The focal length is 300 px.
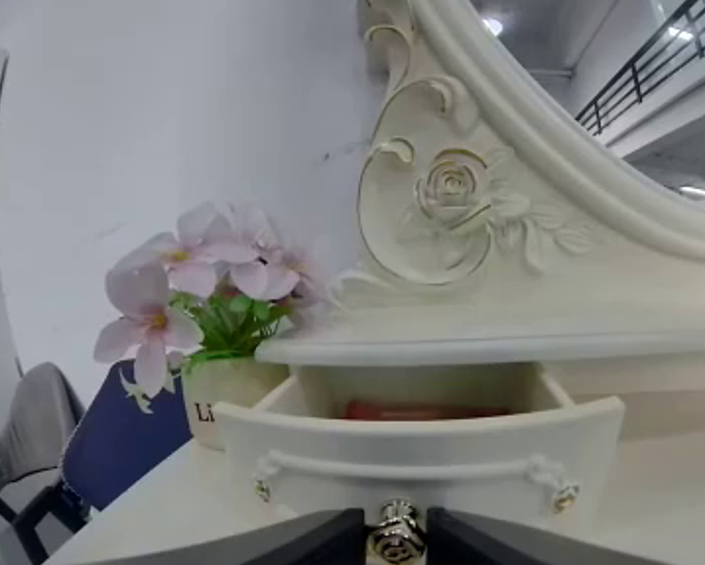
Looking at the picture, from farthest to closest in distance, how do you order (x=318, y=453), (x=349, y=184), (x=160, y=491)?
(x=349, y=184), (x=160, y=491), (x=318, y=453)

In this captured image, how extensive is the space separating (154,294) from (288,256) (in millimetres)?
80

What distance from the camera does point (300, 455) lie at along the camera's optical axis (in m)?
0.105

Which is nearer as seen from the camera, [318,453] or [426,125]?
[318,453]

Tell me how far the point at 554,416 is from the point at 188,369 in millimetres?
241

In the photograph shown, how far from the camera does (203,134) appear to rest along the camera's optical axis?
374 millimetres

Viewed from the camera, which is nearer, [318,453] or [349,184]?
[318,453]

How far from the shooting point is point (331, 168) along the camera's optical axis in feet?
1.058

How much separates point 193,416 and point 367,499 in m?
0.184

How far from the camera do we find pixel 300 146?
33.3 centimetres

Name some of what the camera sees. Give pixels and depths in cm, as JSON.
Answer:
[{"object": "cream drawer", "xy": [420, 430], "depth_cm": 9.3}]

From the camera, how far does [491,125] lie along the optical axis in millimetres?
235

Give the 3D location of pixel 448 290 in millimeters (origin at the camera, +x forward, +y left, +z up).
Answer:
(255, -83, -5)

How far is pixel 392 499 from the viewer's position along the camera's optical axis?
0.301 ft

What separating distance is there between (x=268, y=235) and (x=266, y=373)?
0.301 feet

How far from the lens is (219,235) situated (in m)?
0.171

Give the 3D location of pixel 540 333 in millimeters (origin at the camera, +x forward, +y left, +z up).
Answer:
(124, -89, -21)

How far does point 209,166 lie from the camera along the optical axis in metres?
0.373
